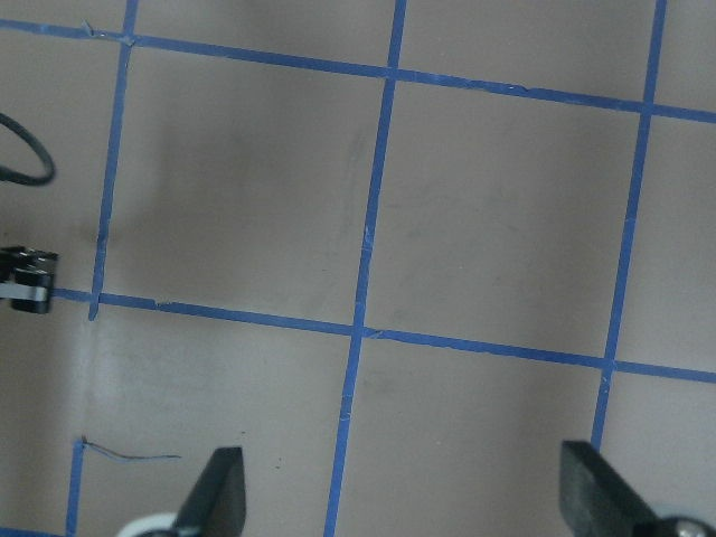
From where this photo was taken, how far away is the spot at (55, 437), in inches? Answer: 19.5 in
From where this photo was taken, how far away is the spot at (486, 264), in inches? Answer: 19.0 in
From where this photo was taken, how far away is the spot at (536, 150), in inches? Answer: 18.8 in
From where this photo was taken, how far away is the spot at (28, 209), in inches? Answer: 19.0 in
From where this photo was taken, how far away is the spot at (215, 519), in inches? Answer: 4.6 in
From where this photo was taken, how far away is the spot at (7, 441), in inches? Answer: 19.5 in
